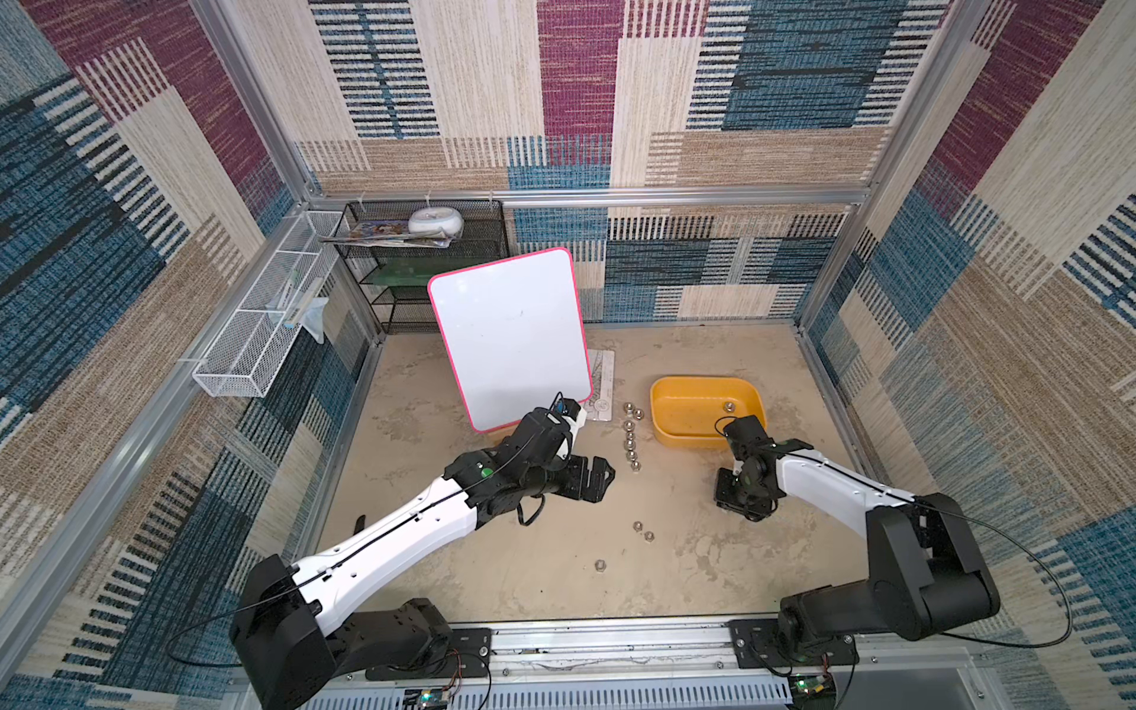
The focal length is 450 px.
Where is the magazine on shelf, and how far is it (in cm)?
(383, 234), 93.2 cm
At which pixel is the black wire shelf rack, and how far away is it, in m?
(394, 283), 0.939 m
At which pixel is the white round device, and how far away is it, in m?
(422, 222), 0.906 m
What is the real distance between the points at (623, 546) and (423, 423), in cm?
52.5
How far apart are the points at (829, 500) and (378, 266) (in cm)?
101.4
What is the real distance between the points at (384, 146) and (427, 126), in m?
0.098
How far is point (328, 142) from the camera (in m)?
0.871
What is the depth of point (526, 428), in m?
0.581
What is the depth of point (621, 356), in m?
1.160
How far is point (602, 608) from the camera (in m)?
0.794
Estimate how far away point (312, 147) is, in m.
0.875
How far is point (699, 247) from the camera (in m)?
1.094
